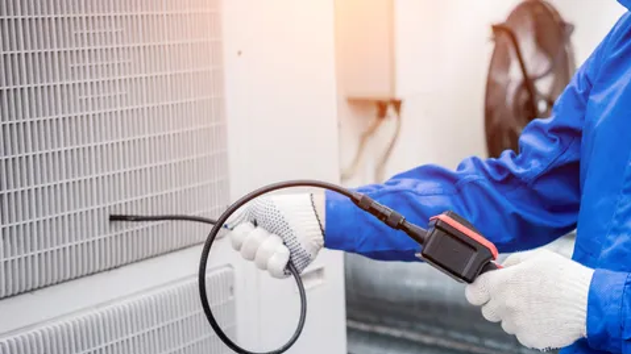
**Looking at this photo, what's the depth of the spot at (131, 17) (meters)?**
1.59

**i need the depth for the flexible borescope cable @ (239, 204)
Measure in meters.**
1.45

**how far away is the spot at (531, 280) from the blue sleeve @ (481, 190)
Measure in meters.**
0.23

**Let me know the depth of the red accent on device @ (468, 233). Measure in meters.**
1.41

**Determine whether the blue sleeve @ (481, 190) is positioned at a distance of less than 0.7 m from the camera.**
no

